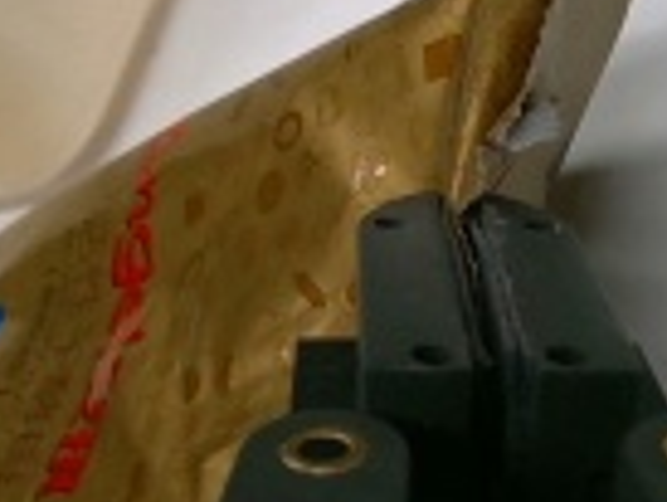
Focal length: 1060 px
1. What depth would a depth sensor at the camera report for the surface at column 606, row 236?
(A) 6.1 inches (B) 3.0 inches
A
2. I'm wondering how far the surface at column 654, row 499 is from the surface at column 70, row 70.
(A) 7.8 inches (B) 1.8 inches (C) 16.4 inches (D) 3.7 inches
A
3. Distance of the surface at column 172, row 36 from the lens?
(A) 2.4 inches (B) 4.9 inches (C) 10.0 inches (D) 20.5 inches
C
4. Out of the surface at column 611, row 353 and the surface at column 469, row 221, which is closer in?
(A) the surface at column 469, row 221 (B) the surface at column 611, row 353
B
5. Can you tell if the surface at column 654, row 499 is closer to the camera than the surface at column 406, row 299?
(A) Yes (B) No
A
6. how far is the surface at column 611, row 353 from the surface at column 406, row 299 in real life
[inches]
0.7 inches
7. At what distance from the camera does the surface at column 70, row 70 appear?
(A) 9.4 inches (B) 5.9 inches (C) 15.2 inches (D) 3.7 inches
A
